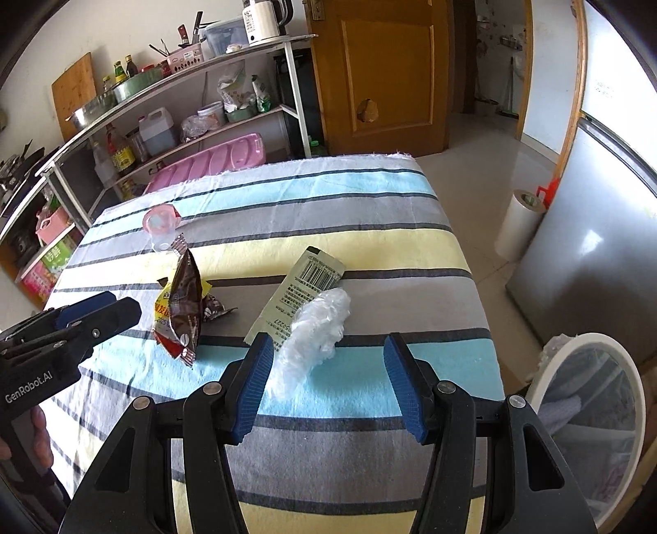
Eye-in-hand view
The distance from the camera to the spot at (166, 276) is 8.1 inches.
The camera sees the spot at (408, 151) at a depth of 49.1 inches.
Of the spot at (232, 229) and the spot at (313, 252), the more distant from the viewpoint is the spot at (232, 229).
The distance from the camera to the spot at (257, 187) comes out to 11.2 inches.
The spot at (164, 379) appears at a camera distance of 5.8 inches.
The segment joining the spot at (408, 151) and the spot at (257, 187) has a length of 49.3 inches.
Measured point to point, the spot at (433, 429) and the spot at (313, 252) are 5.5 inches apart.
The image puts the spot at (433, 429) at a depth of 2.4 inches.
